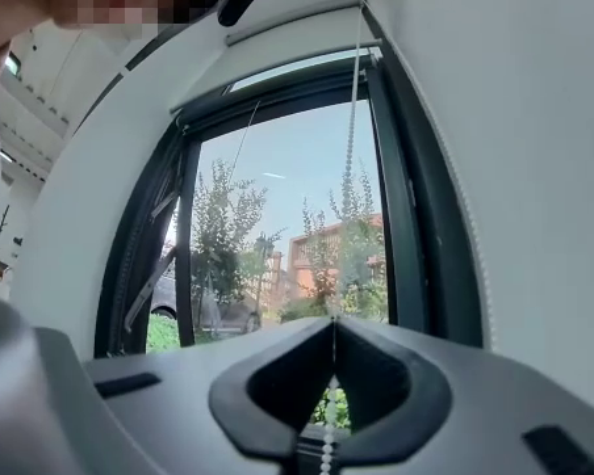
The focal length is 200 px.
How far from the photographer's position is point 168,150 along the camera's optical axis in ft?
1.95

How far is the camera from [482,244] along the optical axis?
0.13 meters

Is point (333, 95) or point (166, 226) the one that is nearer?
point (333, 95)

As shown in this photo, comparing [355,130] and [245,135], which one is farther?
[245,135]

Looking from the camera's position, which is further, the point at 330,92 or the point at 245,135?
the point at 245,135

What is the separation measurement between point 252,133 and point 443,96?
1.911ft

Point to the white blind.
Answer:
(293, 28)

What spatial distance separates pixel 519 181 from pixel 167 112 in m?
0.91

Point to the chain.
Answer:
(350, 148)

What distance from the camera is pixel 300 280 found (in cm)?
48.6

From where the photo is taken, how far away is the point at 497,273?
11.0cm

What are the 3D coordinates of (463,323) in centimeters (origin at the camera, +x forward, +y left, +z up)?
(14.2, -15.4, -8.8)

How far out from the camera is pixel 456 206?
6.91 inches

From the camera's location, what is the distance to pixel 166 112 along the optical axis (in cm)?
59.0

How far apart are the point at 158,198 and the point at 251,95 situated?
1.393ft

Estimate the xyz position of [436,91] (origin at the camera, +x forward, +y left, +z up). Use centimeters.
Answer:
(17.0, -17.0, 18.6)

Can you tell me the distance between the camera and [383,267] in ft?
1.27

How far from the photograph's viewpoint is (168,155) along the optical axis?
594 mm

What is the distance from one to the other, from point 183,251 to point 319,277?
47.0cm
